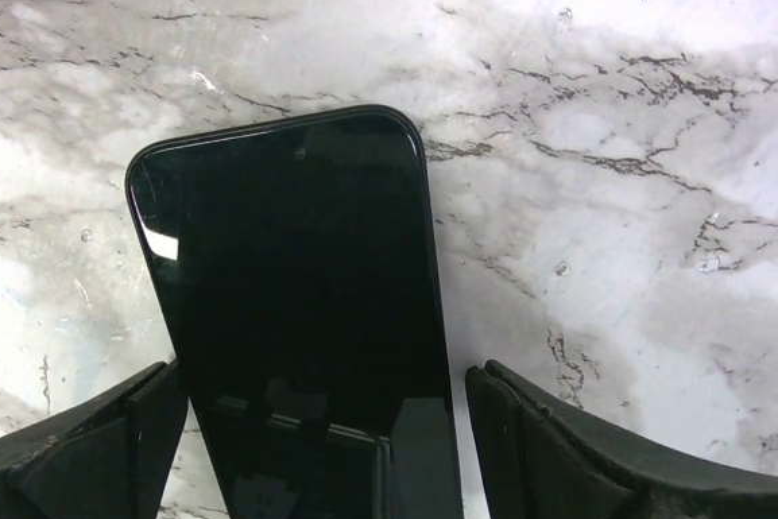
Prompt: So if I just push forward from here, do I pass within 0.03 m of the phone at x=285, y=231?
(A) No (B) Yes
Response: A

